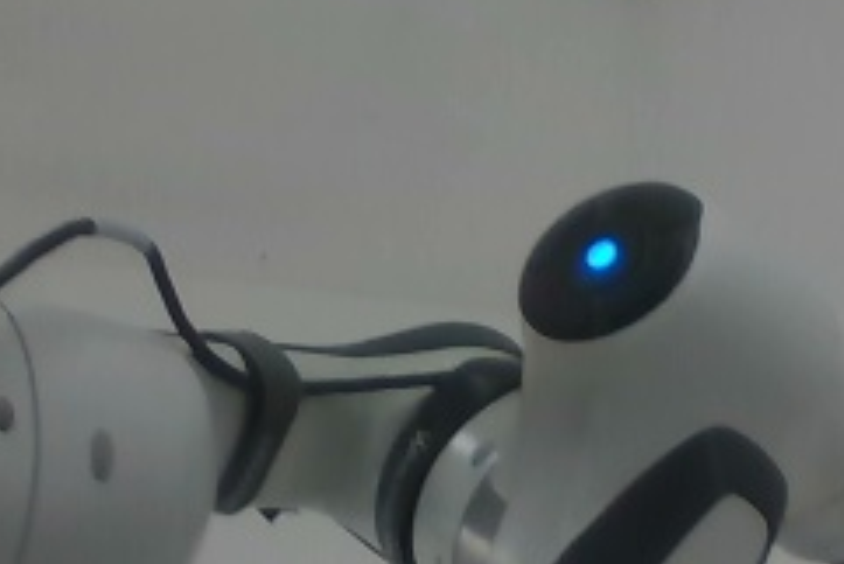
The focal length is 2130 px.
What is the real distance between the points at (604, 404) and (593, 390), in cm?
0.6
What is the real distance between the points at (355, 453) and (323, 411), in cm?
2.7
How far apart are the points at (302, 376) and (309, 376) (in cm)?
0.4
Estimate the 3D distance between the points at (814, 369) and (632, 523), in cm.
8.8
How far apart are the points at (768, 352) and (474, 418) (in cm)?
11.3
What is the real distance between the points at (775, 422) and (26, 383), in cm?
28.4
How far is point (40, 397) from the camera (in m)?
0.586
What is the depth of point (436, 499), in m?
0.773
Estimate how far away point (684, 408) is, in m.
0.724
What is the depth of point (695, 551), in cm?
72.8
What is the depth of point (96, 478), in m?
0.587
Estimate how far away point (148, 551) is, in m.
0.605
